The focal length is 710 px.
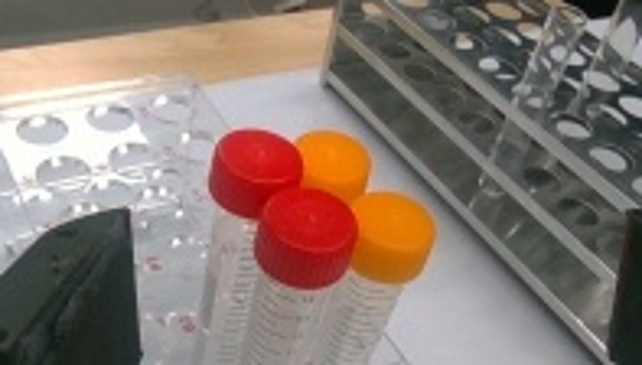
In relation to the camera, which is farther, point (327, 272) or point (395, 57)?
point (395, 57)

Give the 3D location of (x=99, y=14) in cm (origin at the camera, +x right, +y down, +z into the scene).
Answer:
(-57.7, -43.4, 186.9)

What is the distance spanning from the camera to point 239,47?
0.49 metres

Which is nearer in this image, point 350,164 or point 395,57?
point 350,164

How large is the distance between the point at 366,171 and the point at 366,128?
0.768 feet

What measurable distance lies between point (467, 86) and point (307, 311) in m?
0.21

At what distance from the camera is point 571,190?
0.954ft

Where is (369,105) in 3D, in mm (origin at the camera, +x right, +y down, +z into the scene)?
(27, -42, 399)

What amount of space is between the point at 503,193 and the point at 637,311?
9.22 inches

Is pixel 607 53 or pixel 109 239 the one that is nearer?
pixel 109 239

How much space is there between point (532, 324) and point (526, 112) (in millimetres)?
93

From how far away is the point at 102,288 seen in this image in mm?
83

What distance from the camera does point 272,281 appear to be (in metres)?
0.15

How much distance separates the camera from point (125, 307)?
9.0 cm

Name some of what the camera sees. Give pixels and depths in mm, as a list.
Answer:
- capped tubes [304,278]: 144 mm

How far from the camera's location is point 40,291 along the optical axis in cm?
7.5

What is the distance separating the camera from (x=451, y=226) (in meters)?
0.36

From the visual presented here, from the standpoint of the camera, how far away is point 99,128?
0.817 ft
